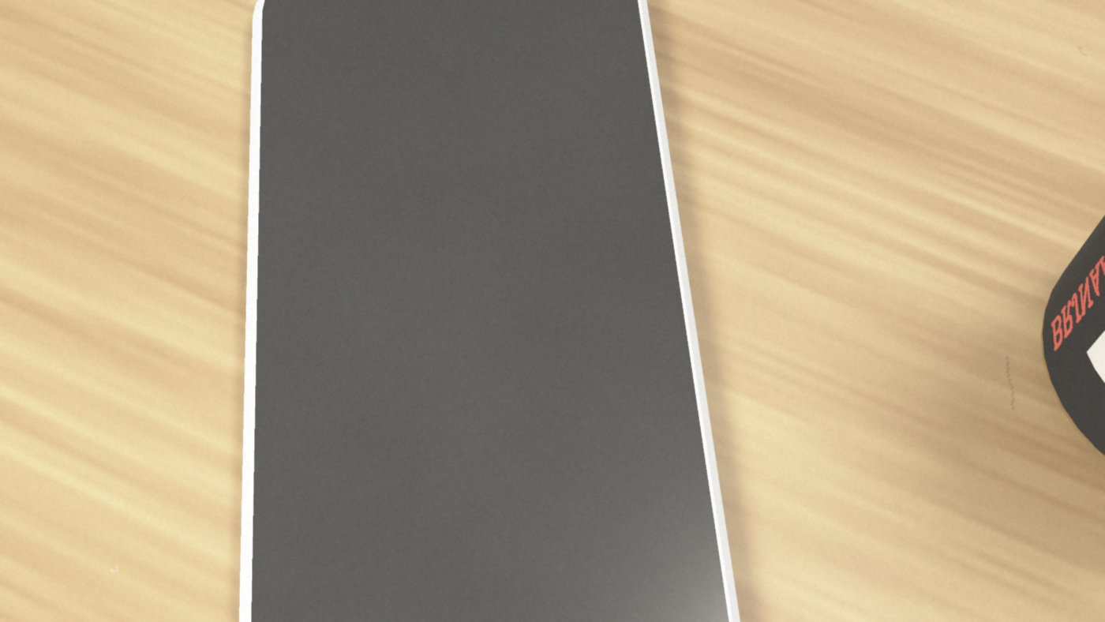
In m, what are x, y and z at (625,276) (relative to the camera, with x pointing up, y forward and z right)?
(0.006, 0.238, 0.013)

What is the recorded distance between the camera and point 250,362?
0.229 m

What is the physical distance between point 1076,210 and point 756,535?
9.1 centimetres

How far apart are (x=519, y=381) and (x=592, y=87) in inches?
2.45

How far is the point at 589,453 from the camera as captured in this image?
222 millimetres

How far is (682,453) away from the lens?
22.3 centimetres

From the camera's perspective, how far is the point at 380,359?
22.9 cm

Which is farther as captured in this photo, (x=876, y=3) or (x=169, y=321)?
(x=876, y=3)

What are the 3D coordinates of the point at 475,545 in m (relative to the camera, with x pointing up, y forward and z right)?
(-0.037, 0.214, -0.012)

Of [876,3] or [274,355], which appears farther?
[876,3]

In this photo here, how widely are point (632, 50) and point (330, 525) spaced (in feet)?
0.352

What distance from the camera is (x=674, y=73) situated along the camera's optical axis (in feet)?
0.884

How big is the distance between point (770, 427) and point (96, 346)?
11.7 centimetres

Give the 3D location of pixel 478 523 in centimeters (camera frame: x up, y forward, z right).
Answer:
(-3.3, 21.6, -1.2)

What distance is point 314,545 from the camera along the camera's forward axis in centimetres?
21.3

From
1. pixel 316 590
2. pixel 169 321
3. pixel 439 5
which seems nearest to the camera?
pixel 316 590

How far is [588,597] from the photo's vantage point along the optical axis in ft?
0.692

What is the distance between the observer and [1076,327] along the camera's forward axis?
0.224 meters

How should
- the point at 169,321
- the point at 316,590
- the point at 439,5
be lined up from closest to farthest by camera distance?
1. the point at 316,590
2. the point at 169,321
3. the point at 439,5

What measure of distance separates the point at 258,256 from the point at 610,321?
0.062 meters

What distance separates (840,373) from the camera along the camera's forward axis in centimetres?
24.0

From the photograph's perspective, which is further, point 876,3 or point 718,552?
point 876,3
